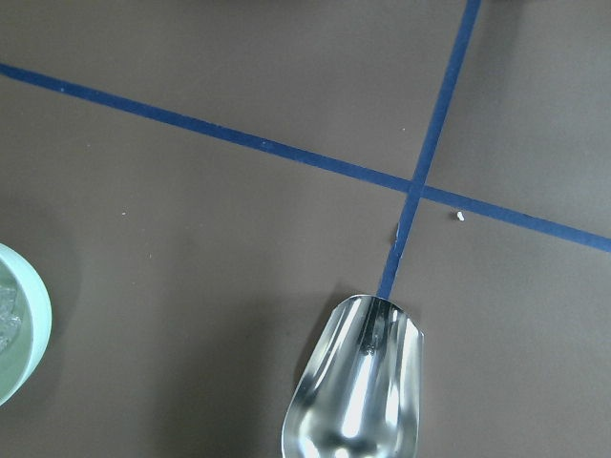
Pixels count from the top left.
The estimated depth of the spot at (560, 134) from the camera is 0.333 m.
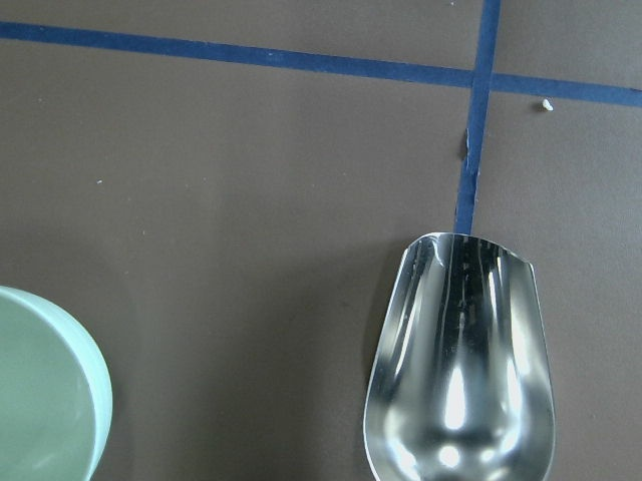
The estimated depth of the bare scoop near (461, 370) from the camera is 0.247 m.
